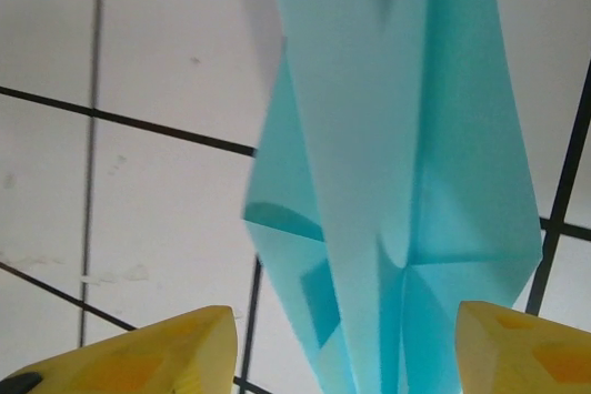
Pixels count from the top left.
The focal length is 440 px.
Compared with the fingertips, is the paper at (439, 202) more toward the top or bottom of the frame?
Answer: top
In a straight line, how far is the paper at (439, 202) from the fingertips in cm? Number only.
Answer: 5.6
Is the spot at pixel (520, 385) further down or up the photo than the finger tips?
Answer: down
